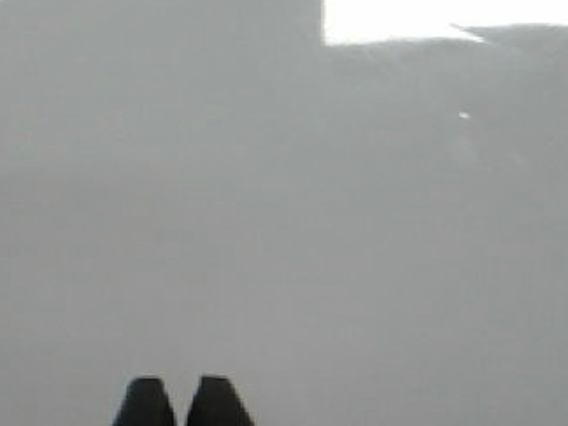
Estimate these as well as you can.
> How far is the spot at (x=190, y=195) from where the picture was taken?
17.2 cm
> Depth of the spot at (x=39, y=162) from the viewer?
17.3 cm
> what's the real distance the spot at (x=39, y=162) to the spot at (x=97, y=367)
4.4 cm
> What's the depth of the spot at (x=16, y=342) in this frame?
16.0 cm
> Not the pixel distance, the real one: how far is the spot at (x=42, y=370) from the spot at (x=65, y=421)?
1.0 cm
> Compute the depth of the spot at (x=2, y=419) in camera coordinates.
15.4 cm
